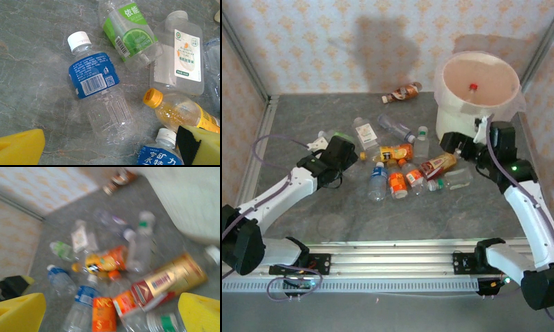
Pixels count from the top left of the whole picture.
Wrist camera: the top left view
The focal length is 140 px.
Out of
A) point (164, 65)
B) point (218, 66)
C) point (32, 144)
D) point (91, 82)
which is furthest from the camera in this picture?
point (218, 66)

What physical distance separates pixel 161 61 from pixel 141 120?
0.366 feet

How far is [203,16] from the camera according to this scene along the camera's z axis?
0.350m

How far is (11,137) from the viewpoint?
0.261 ft

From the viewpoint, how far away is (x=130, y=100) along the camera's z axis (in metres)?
0.246

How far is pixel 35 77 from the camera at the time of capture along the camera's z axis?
0.203 metres

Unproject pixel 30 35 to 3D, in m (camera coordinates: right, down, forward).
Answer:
(-0.122, -0.073, 0.209)

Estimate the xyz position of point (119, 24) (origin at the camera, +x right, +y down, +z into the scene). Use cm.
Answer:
(1.6, -8.8, 20.5)

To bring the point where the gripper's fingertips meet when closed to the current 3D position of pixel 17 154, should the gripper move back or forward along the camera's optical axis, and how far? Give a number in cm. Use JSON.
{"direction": "back", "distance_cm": 2.2}

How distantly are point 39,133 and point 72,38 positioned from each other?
13.6cm

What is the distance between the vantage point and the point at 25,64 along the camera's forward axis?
201mm

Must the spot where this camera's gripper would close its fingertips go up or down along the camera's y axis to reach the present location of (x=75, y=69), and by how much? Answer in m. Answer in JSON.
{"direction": "up", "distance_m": 0.052}

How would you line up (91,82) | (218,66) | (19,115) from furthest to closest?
(218,66), (19,115), (91,82)

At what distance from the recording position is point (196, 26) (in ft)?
0.840

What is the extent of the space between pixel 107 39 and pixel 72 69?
0.108 metres

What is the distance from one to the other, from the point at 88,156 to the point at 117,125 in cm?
8.5

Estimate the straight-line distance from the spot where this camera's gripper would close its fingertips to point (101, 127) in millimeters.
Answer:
80

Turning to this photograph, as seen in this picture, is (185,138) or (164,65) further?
(164,65)

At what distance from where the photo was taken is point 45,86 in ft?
0.672

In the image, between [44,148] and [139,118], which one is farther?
[139,118]

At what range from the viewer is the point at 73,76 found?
17.6cm

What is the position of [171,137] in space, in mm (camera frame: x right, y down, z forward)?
(107, 93, 227)

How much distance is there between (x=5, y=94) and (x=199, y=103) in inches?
14.41

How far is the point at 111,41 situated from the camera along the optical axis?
0.785ft

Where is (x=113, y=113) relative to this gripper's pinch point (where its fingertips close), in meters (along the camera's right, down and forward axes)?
(0.005, 0.004, 0.077)

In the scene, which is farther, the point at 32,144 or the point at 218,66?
the point at 218,66

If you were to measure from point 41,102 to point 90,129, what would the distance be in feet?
0.283
